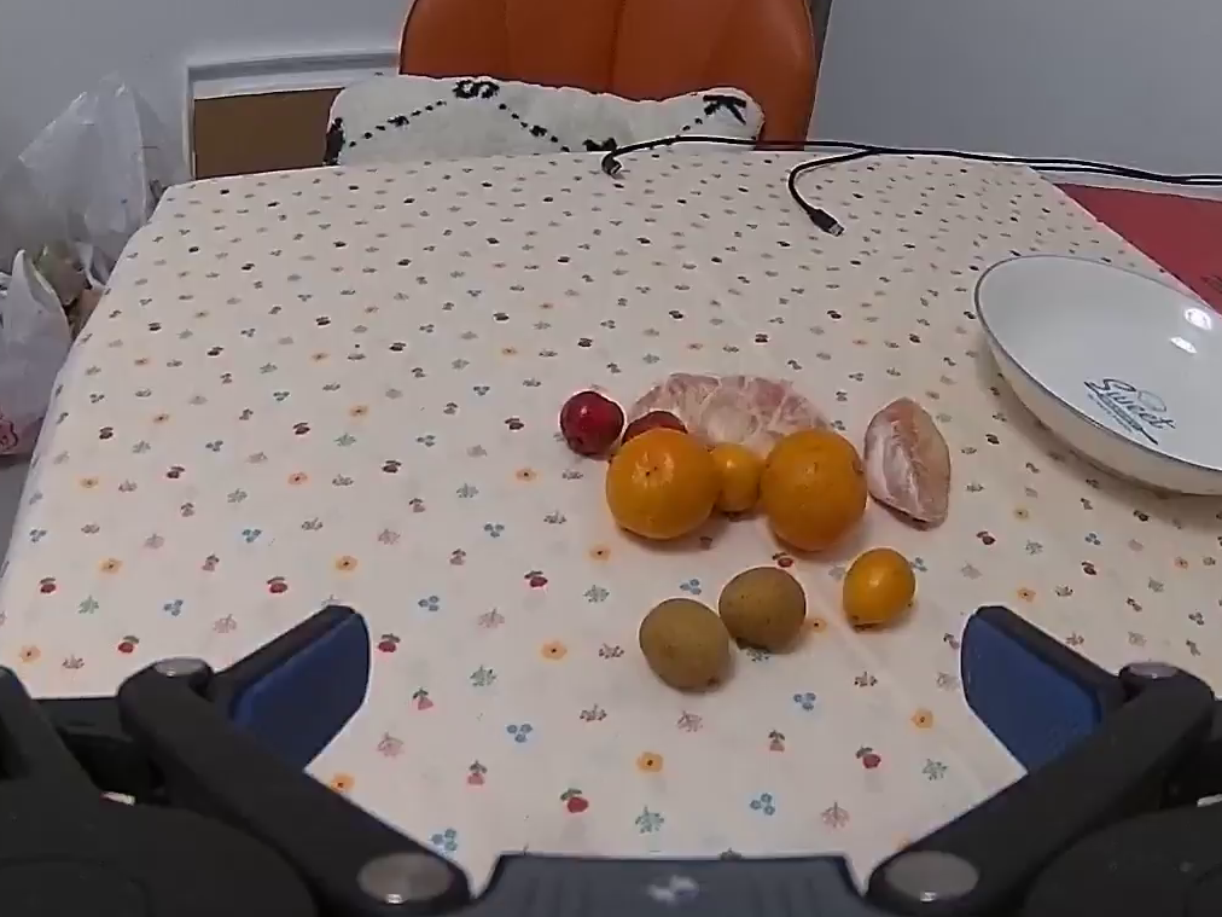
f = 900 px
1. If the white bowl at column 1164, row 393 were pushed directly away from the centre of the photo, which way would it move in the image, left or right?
right
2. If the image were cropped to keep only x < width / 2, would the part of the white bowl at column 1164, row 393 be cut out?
yes
